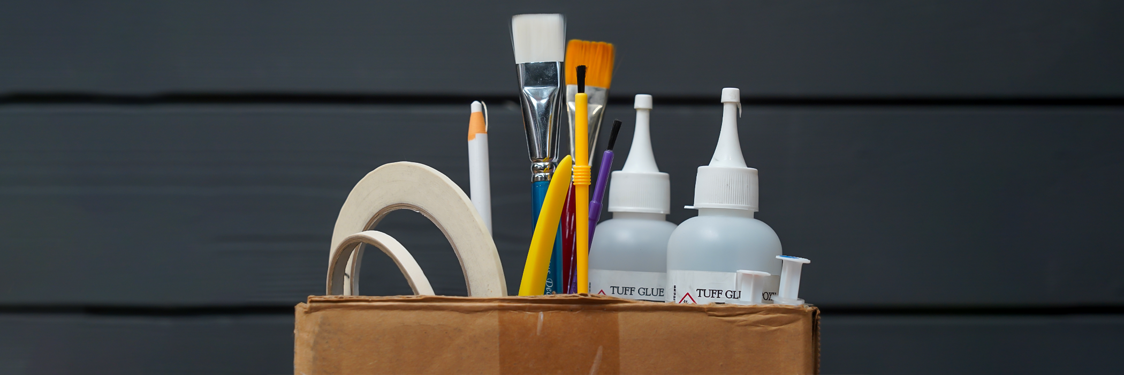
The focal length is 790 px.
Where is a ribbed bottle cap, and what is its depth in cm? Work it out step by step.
Pixel: (727, 166)
Endpoints: (725, 207), (732, 88)
Apparent size = √((732 - 725)² + (207 - 88)²) = 119 px
Actual size ≈ 5.6 cm
Depth = focal length × actual size / apparent size = 790 × 5.6 / 119 = 37.2 cm
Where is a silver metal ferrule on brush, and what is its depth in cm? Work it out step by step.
Pixel: (542, 113)
Endpoints: (541, 62), (543, 180)
Apparent size = √((543 - 541)² + (180 - 62)²) = 118 px
Actual size ≈ 5.9 cm
Depth = focal length × actual size / apparent size = 790 × 5.9 / 118 = 39.5 cm
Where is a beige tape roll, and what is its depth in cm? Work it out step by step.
Pixel: (428, 204)
Endpoints: (347, 195), (498, 254)
Apparent size = √((498 - 347)² + (254 - 195)²) = 162 px
Actual size ≈ 6.9 cm
Depth = focal length × actual size / apparent size = 790 × 6.9 / 162 = 33.6 cm
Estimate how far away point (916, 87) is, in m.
0.512
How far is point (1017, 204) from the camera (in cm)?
50.8
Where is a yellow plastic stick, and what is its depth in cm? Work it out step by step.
Pixel: (582, 189)
Endpoints: (580, 92), (582, 291)
Apparent size = √((582 - 580)² + (291 - 92)²) = 199 px
Actual size ≈ 8.2 cm
Depth = focal length × actual size / apparent size = 790 × 8.2 / 199 = 32.6 cm
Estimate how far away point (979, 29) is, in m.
0.509
